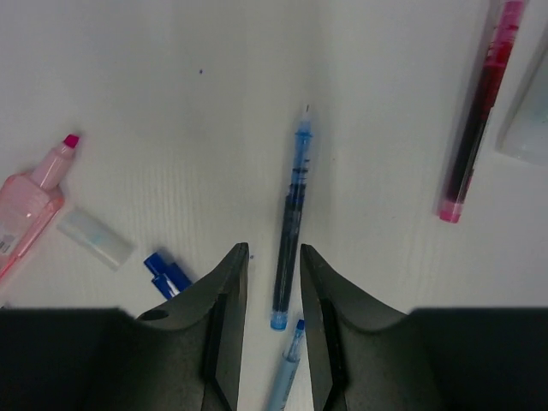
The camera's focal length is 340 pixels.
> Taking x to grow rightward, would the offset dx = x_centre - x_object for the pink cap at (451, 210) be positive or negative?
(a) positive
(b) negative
b
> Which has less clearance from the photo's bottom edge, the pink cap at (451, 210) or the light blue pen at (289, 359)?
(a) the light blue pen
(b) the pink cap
a
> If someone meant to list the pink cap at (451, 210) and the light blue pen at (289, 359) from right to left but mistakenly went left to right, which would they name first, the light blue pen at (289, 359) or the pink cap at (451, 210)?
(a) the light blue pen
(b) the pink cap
a
